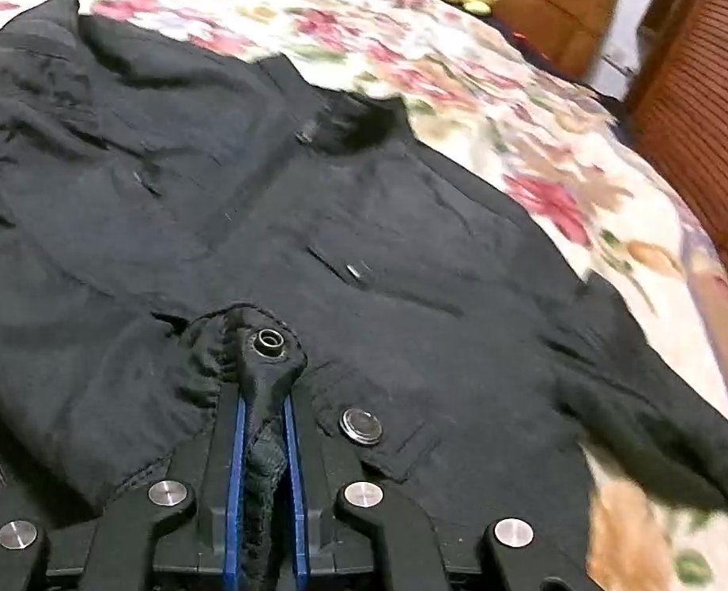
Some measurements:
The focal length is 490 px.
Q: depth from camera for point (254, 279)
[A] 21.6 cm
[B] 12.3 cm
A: [A] 21.6 cm
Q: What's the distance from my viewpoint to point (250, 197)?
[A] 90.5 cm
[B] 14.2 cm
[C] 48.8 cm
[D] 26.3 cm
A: [D] 26.3 cm
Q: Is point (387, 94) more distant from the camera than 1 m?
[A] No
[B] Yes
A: [A] No
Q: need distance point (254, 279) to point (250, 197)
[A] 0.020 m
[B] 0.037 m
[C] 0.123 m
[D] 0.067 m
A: [D] 0.067 m
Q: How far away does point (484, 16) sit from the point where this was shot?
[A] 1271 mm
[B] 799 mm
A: [A] 1271 mm
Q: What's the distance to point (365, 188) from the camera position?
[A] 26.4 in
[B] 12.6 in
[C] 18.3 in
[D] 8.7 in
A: [B] 12.6 in
